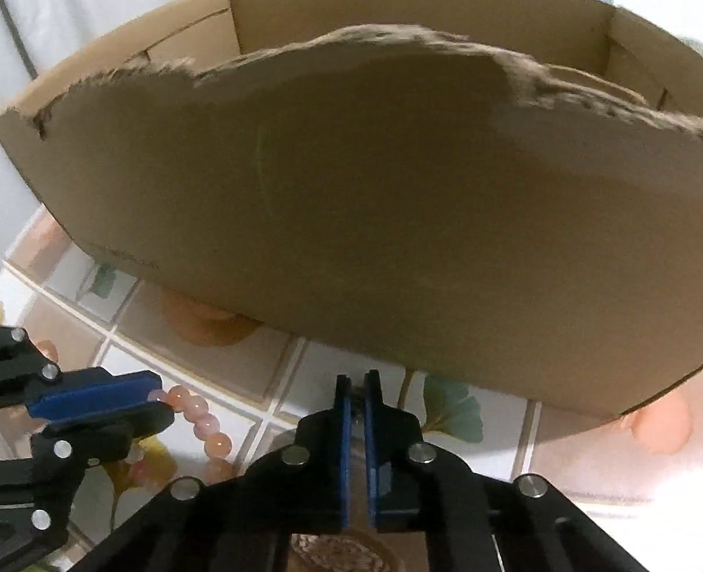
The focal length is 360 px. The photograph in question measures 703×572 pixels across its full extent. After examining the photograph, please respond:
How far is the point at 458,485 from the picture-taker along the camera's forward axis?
6.6cm

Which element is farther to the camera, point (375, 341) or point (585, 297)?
point (375, 341)

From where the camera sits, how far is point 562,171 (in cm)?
4.5

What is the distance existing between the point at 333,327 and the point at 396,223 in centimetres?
6.0

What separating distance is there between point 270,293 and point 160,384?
0.213 feet

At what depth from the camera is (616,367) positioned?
0.079 metres

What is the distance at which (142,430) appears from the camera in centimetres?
11.2

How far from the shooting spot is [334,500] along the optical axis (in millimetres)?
66

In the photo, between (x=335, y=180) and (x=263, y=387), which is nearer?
(x=335, y=180)

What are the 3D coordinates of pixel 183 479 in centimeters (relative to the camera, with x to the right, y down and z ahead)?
(-3.8, 4.3, 6.5)

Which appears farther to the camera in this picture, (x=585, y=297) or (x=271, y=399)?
(x=271, y=399)

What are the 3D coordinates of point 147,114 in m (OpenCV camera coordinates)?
(-0.045, -0.038, 0.063)

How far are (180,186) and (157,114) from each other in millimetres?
23

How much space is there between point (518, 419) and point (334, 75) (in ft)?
0.399

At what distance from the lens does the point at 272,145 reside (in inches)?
2.44

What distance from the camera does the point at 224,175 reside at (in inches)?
2.90

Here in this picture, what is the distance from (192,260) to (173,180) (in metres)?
0.044

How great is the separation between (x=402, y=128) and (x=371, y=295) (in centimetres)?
5.2

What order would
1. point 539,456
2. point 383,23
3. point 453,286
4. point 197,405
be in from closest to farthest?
point 453,286, point 539,456, point 197,405, point 383,23

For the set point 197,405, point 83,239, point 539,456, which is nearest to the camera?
point 539,456

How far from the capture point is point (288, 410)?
124mm

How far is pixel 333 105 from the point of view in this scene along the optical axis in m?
0.051

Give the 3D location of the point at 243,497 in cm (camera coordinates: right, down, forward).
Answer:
(-2.3, 4.4, 6.2)
